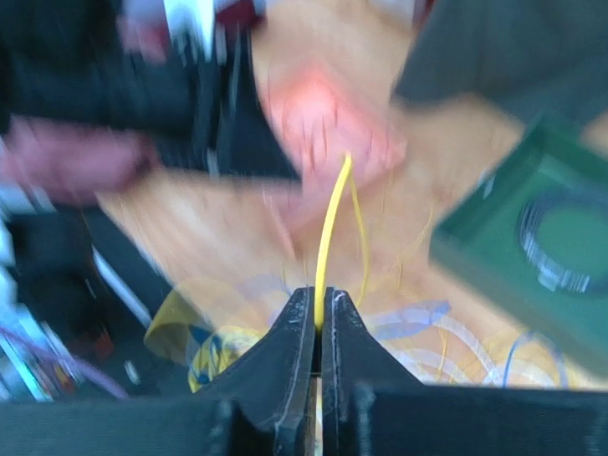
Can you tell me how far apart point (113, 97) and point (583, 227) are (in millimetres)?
462

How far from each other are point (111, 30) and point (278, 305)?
320 millimetres

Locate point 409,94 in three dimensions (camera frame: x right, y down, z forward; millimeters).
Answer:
(118, -149, 601)

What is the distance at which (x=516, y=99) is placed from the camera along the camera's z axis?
0.623 m

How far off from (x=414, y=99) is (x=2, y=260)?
1.433 ft

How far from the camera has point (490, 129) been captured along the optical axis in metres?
0.630

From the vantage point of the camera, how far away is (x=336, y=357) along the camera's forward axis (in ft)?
0.309

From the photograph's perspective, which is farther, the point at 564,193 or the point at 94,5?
the point at 564,193

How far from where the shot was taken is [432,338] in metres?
0.504

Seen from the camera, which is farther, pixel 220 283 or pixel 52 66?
pixel 220 283

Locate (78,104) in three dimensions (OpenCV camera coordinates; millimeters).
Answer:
(-130, -71, 315)

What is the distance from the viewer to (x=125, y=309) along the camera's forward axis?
1.825ft

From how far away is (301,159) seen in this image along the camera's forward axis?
63.8cm

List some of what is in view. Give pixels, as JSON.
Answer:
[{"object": "single yellow cable", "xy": [329, 223]}]

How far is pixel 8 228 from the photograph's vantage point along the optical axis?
0.442m

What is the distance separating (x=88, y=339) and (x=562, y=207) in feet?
1.622

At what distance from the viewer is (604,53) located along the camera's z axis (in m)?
0.556

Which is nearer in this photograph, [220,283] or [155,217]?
[220,283]
